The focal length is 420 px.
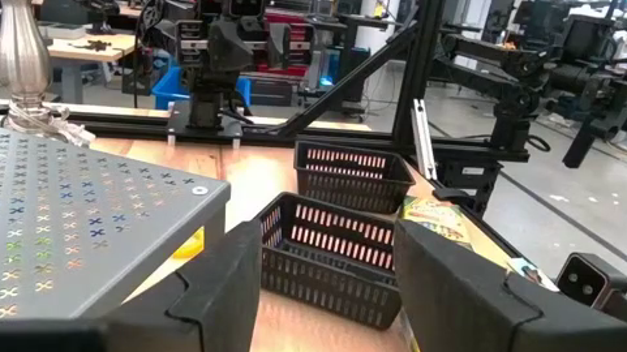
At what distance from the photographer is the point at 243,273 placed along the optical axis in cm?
8.2

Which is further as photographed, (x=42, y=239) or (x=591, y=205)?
(x=591, y=205)

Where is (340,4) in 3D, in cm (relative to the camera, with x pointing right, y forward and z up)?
(28.5, 445.8, 182.0)

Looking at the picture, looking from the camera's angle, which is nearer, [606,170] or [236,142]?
[236,142]

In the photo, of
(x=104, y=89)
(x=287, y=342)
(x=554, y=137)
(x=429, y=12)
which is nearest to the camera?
(x=287, y=342)

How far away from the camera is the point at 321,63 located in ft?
13.066

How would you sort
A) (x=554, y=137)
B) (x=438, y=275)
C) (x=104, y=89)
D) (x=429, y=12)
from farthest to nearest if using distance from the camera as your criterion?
(x=554, y=137), (x=104, y=89), (x=429, y=12), (x=438, y=275)

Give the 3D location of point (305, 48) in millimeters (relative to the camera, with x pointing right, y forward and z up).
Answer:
(-11, 569, 172)

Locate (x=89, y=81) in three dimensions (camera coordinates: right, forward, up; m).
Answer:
(-1.400, 2.541, 0.590)

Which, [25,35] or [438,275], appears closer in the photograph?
[438,275]

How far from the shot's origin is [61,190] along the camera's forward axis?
22.7 cm

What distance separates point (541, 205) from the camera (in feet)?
9.588

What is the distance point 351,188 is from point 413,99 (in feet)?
0.939

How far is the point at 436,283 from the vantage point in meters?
0.083

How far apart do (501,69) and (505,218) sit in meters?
2.007

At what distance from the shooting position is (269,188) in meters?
0.587

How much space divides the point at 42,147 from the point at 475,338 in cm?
30.2

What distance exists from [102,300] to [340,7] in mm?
4672

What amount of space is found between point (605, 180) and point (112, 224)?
4.179m

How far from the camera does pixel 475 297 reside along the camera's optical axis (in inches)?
2.73

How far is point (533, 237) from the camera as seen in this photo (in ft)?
8.036

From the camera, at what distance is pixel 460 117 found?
4380 mm

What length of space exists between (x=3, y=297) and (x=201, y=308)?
0.130 meters
